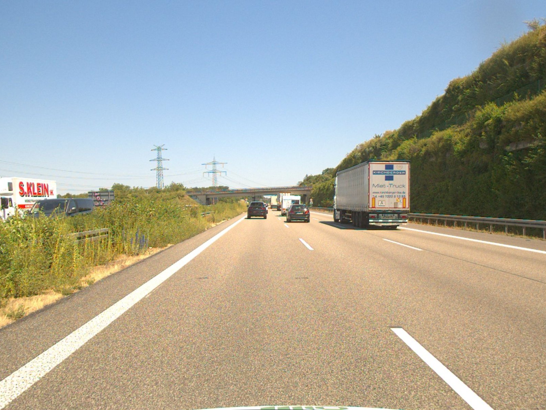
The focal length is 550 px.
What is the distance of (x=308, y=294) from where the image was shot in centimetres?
954

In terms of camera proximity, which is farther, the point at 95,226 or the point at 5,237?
the point at 95,226

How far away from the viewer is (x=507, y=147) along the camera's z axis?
3511 centimetres

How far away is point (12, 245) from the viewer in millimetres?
10028

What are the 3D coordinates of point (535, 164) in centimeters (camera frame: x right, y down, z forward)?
(1492, -219, 3118)

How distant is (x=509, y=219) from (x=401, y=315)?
2331cm

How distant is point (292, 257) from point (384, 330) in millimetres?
9260

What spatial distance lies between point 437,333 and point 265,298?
311 cm

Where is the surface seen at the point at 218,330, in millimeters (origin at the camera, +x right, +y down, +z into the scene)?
(-664, 1460, 6716)

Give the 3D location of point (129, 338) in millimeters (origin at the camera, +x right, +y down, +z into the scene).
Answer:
(-1639, 1446, 6311)

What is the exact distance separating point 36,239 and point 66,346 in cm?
538

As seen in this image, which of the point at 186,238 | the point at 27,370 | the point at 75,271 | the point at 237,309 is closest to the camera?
the point at 27,370

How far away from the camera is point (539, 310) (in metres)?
7.98

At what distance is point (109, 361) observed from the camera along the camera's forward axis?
5.42 m

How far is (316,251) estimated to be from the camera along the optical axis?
1802cm

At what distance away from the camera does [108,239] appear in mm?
15366

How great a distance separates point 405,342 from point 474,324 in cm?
143

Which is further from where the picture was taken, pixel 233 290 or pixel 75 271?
pixel 75 271

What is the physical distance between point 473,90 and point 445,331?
2192 inches

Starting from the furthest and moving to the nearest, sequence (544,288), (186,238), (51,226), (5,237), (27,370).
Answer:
(186,238) → (51,226) → (544,288) → (5,237) → (27,370)

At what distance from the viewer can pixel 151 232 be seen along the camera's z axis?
19696 mm

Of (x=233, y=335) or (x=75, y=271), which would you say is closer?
(x=233, y=335)

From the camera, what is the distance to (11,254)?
9812mm
